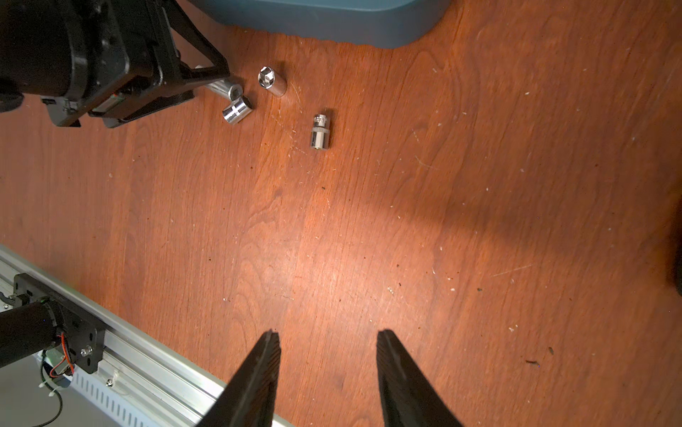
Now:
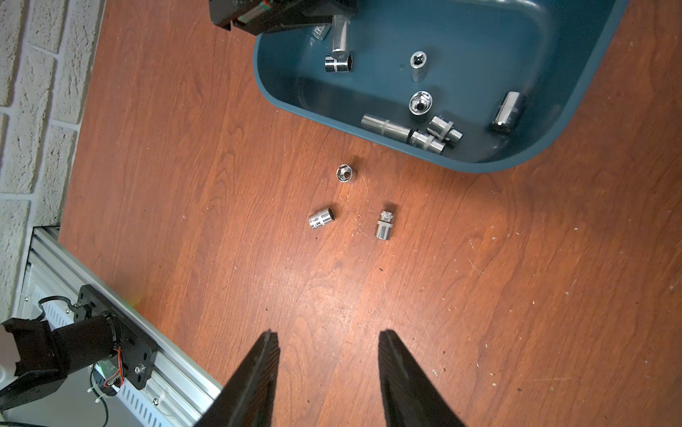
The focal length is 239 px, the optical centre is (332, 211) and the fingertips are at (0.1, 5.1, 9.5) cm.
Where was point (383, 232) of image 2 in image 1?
[319, 139]
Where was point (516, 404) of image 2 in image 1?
[477, 306]
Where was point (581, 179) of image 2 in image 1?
[529, 33]
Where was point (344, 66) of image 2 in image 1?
out of view
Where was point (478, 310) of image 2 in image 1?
[429, 210]
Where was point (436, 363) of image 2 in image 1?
[390, 279]
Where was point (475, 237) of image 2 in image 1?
[419, 127]
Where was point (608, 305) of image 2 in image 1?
[566, 174]
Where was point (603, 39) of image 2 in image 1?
out of view
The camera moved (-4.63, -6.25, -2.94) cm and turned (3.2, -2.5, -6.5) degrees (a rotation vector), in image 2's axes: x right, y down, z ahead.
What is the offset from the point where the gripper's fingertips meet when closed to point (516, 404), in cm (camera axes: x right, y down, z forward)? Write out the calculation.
Same point in image 1: (477, 306)
Lens distortion: small, but non-square pixels can throw off triangulation
Depth by eye ≈ 20.0 cm
Right of the camera ≈ 15.5 cm
Down from the camera ≈ 15.1 cm
From the fingertips = (right, down, depth) − fingertips = (15.5, 15.1, 20.0) − (0.1, 5.1, 9.5) = (15.4, 10.0, 10.5) cm
Would the fingertips close on that exact spot? no
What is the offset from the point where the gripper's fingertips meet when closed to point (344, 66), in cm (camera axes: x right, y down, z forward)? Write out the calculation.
Same point in image 1: out of view, so can't triangulate
Depth by eye ≈ 24.7 cm
Right of the camera ≈ 1.2 cm
Down from the camera ≈ -13.9 cm
From the fingertips = (right, down, depth) − fingertips = (1.2, -13.9, 24.7) − (0.1, 5.1, 9.5) = (1.1, -19.0, 15.2) cm
Would the fingertips close on that exact spot? no
